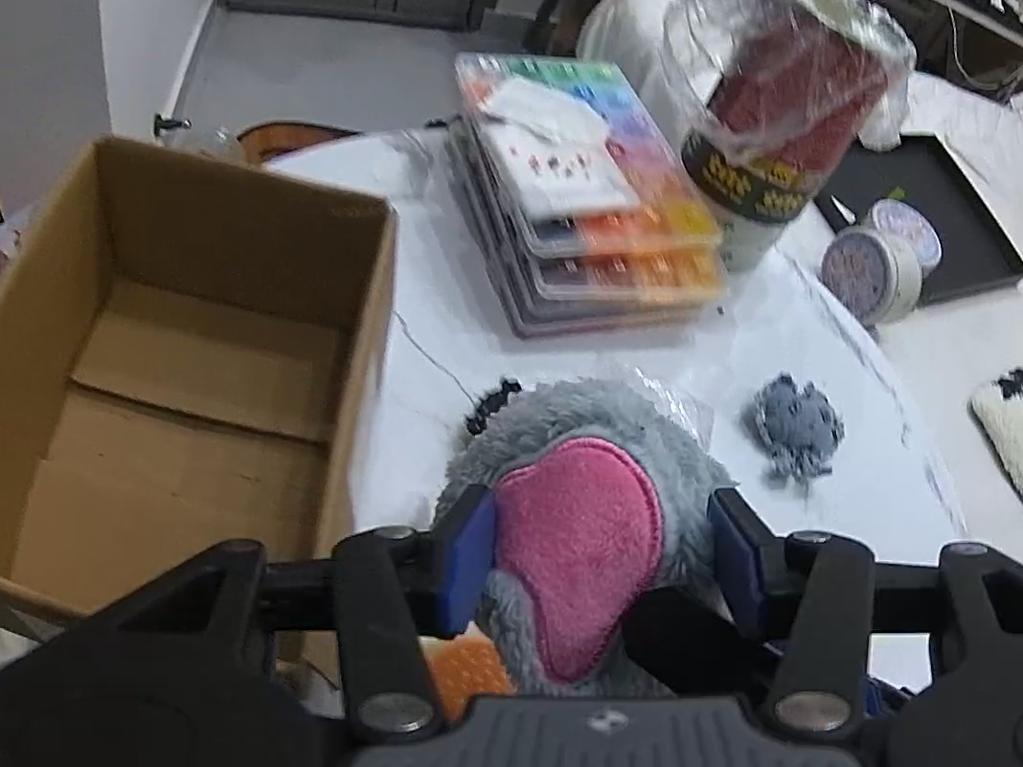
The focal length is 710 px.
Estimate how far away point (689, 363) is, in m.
0.45
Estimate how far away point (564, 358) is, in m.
0.42
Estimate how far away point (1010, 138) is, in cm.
167.5
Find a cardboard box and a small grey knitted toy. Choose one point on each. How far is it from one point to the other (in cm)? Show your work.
Cardboard box: pixel (169, 383), depth ≈ 30.3 cm
Small grey knitted toy: pixel (796, 427), depth ≈ 42.3 cm
Offset across the image ≈ 33.3 cm
Depth offset = 42.3 − 30.3 = 12.0 cm
Straight-line distance = √(offset across the image² + depth offset²) = √(33.3² + 12.0²) = 35.4 cm
